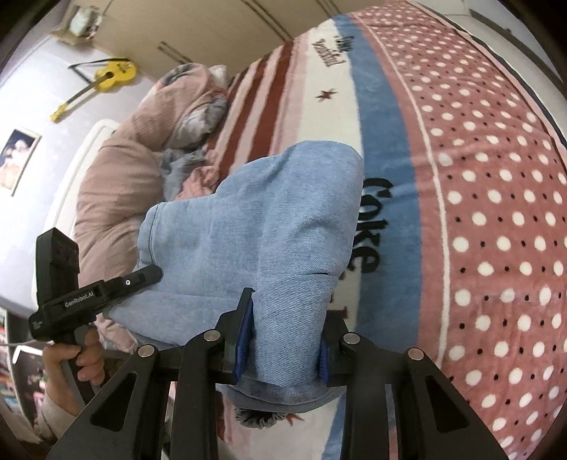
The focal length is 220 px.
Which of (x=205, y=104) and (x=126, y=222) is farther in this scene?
(x=205, y=104)

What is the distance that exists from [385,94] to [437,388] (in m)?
0.444

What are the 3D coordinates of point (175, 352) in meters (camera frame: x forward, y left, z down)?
(0.070, 0.040, 0.043)

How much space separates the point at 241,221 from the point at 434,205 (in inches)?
9.07

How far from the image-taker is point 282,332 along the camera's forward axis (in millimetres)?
79

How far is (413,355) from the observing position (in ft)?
0.203

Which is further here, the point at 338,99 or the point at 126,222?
the point at 126,222

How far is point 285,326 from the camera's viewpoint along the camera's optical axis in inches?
3.14

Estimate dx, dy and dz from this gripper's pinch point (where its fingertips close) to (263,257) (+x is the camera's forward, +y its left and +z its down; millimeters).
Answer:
(-26, 8, -29)

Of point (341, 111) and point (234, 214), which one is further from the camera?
point (341, 111)

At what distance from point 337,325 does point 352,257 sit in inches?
7.83

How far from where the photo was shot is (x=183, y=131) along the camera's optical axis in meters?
0.680

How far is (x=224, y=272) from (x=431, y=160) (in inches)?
11.45

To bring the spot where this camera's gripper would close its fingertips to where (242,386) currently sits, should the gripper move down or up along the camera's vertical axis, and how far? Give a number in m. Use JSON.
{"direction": "down", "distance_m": 0.033}

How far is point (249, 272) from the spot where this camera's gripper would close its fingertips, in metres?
0.025

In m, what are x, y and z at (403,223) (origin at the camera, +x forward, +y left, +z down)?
(0.238, -0.154, -0.022)

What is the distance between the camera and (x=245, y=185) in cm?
14.6

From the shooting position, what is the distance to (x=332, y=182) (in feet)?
0.343

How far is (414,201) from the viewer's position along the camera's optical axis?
0.235 meters

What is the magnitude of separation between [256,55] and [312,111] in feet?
5.137

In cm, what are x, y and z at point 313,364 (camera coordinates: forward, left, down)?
(7.8, -1.4, 5.1)

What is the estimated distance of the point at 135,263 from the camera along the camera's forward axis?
61.0cm

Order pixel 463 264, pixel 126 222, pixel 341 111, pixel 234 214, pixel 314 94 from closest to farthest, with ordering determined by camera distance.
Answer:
pixel 234 214 → pixel 463 264 → pixel 341 111 → pixel 314 94 → pixel 126 222

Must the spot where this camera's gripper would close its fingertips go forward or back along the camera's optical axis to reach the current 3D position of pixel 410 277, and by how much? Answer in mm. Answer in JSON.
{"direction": "forward", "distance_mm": 83}

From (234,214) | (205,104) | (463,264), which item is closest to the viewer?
(234,214)

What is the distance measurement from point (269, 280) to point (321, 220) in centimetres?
3.5

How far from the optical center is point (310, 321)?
8.1cm
